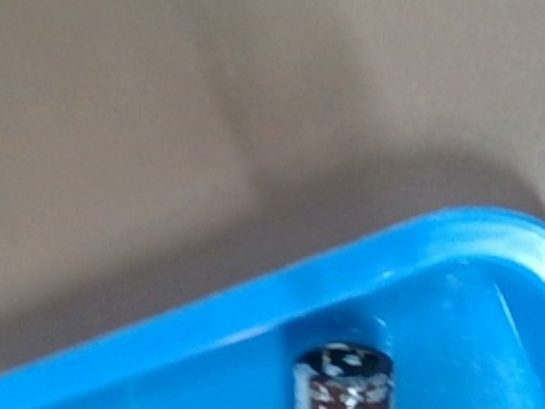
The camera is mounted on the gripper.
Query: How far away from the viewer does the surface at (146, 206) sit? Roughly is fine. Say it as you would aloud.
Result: Twenty-four centimetres.
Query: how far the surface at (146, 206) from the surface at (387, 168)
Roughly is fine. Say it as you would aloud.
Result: Eight centimetres.
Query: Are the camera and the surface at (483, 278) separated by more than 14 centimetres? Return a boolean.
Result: True
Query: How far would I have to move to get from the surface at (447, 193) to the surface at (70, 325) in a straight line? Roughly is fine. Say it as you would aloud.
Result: Fourteen centimetres.
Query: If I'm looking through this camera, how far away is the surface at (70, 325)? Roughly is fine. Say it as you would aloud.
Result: Twenty-six centimetres.
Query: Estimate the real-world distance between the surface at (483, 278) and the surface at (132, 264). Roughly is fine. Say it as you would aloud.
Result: Eleven centimetres.
